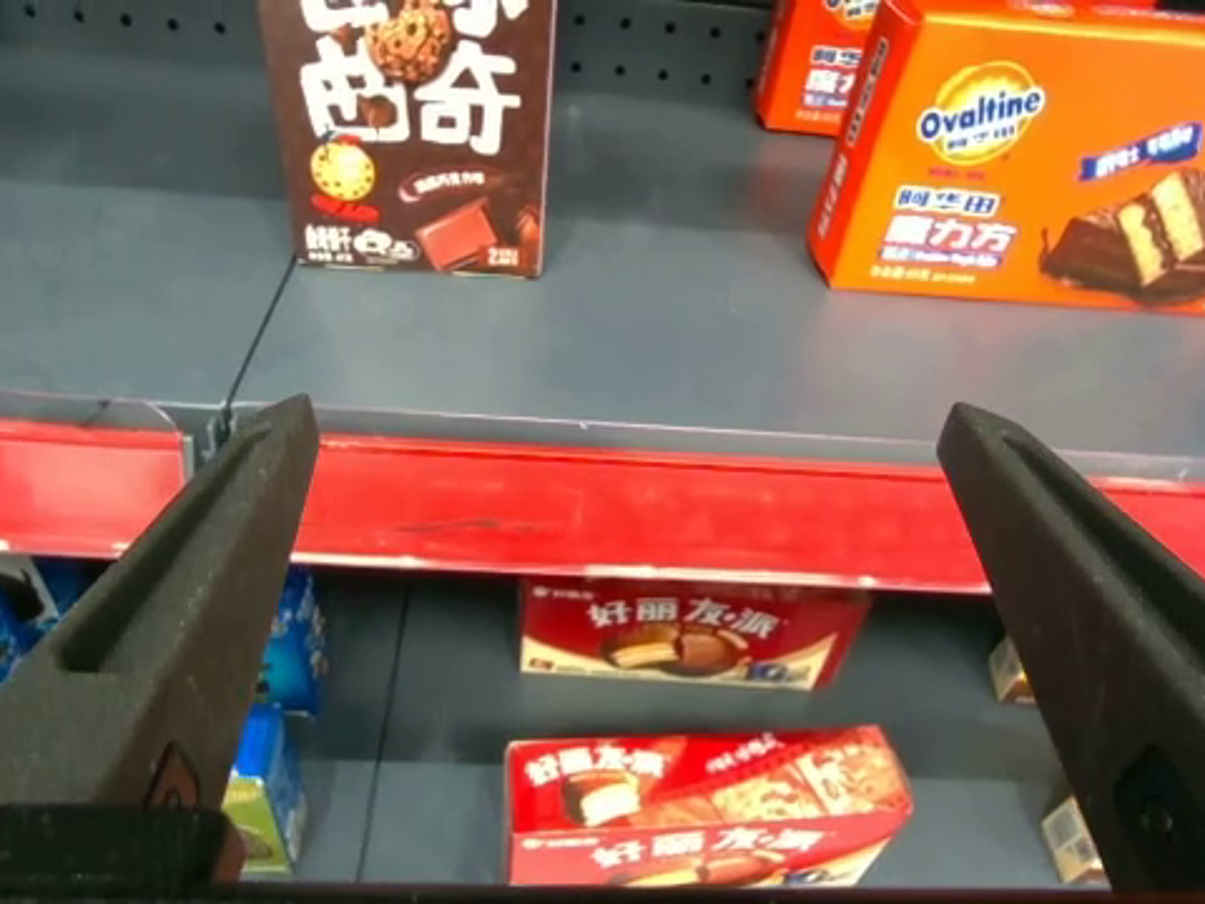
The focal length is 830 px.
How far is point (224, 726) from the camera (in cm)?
8.8
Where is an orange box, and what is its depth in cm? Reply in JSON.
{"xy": [1095, 159], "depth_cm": 29.4}
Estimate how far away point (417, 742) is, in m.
0.618
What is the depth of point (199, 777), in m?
0.082
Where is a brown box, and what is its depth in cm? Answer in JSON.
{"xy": [410, 79], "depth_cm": 27.1}
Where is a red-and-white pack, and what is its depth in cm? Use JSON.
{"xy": [771, 807], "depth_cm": 48.1}
